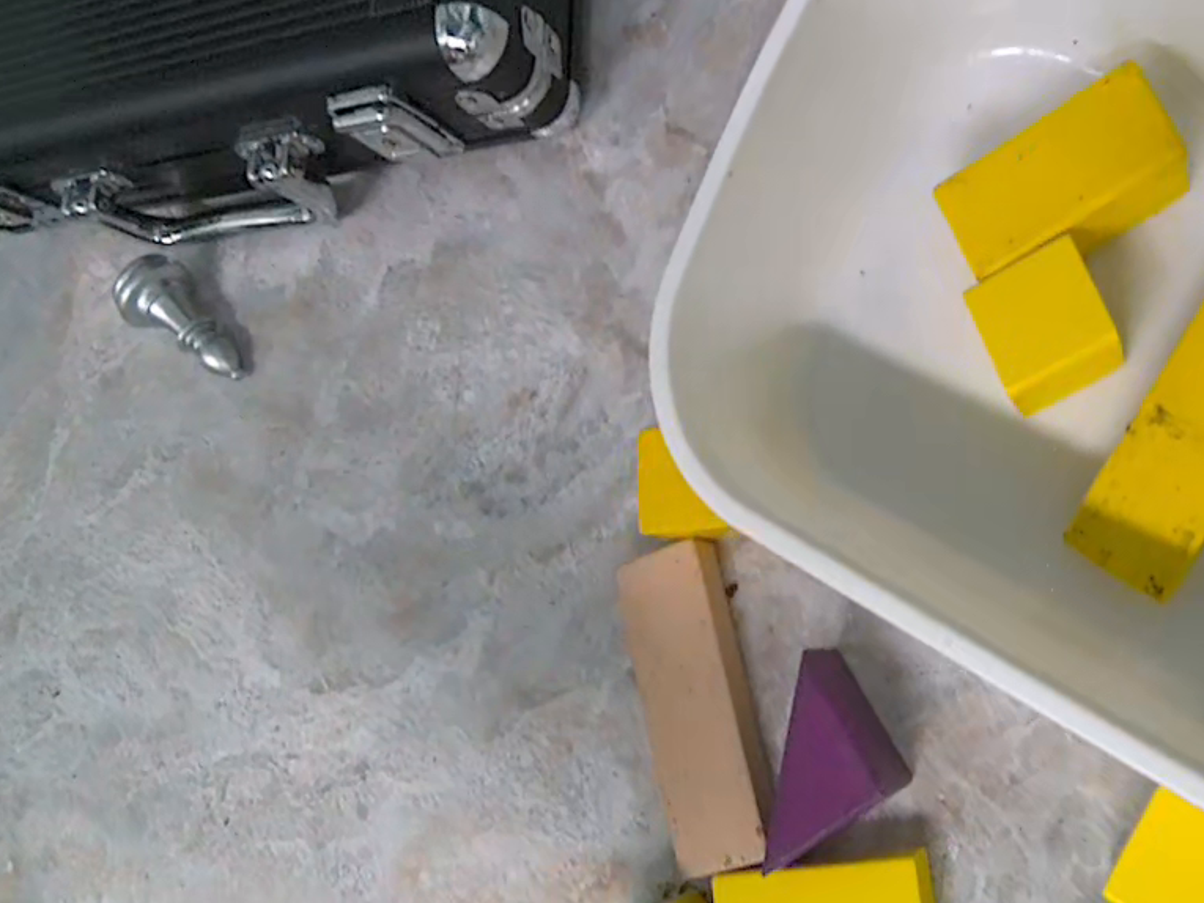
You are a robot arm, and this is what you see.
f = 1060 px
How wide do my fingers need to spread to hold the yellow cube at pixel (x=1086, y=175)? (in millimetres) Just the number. 34
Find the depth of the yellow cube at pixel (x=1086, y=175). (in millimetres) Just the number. 273
